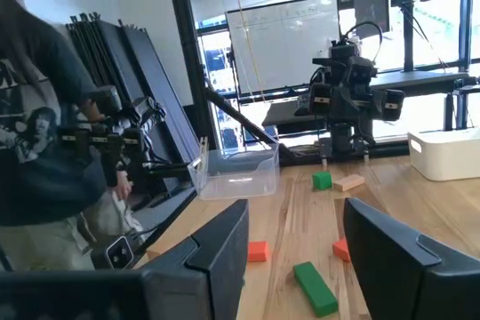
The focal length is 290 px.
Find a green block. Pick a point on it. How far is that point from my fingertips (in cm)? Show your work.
Where the fingertips would meet: at (301, 209), depth ≈ 10.9 cm
Green block: at (313, 284), depth ≈ 33.6 cm
Ahead = object depth - fingertip depth = 33.6 - 10.9 = 22.7 cm
Right of the fingertips ≈ 3.6 cm
Down from the fingertips ≈ 12.6 cm
Distance = √(ahead² + right² + down²) = √(22.7² + 3.6² + 12.6²) = 26.2 cm
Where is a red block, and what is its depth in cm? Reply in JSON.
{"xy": [258, 247], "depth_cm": 42.1}
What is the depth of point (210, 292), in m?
0.061
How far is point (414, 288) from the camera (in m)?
0.062
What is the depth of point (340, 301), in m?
0.326
